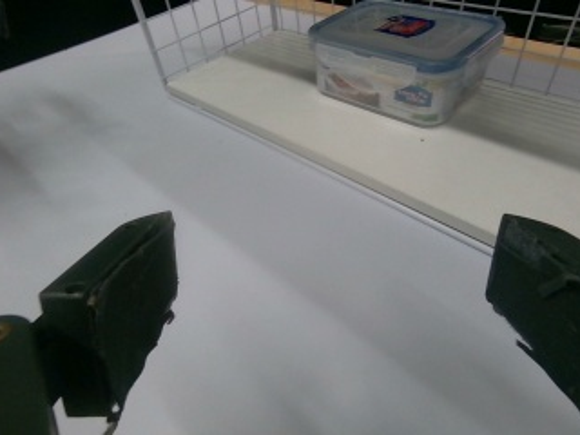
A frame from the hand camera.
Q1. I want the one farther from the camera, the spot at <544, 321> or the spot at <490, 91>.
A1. spot at <490, 91>

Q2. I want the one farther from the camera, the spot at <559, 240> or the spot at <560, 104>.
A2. spot at <560, 104>

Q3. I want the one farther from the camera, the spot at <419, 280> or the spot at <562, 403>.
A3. spot at <419, 280>

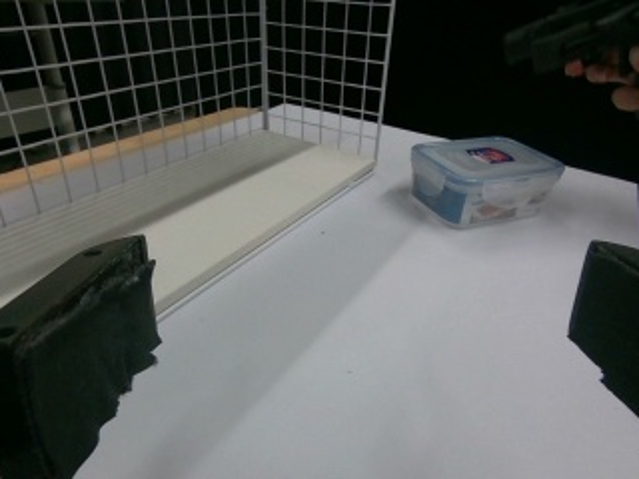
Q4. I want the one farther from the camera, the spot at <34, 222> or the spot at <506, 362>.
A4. spot at <34, 222>

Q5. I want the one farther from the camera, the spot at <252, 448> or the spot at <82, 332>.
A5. spot at <252, 448>

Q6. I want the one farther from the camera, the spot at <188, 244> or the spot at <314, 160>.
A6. spot at <314, 160>

